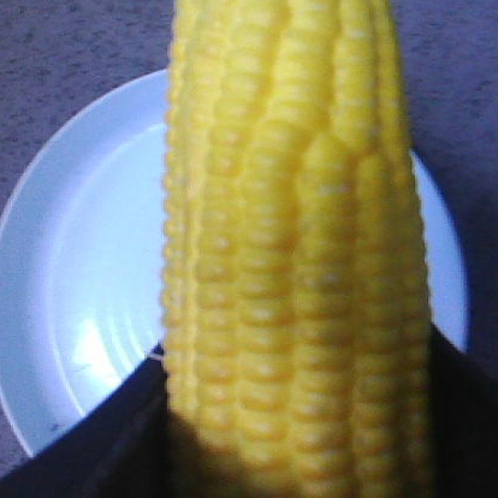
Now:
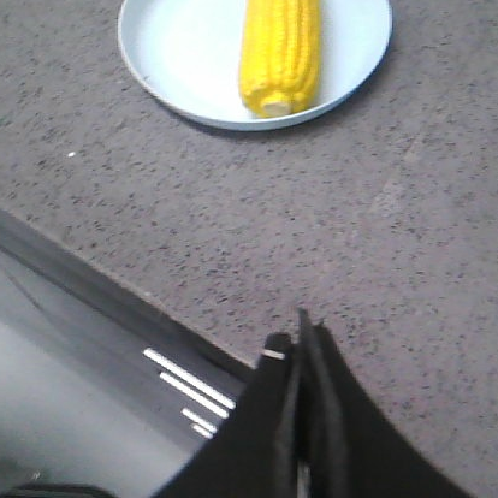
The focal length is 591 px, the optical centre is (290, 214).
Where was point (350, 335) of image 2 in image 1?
out of view
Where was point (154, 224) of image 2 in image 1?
out of view
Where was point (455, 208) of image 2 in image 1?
out of view
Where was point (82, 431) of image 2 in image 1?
hidden
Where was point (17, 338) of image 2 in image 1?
hidden
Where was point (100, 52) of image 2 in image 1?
out of view
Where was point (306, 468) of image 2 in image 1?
on the gripper
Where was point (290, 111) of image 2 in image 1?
out of view
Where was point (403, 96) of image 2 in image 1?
out of view
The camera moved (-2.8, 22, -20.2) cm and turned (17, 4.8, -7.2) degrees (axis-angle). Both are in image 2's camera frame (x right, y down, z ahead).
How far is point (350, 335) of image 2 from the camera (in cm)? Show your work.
Same point in image 1: out of view, so can't triangulate
Depth ≈ 31.4 cm
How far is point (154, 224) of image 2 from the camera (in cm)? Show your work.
Same point in image 1: out of view, so can't triangulate
Depth ≈ 34.7 cm
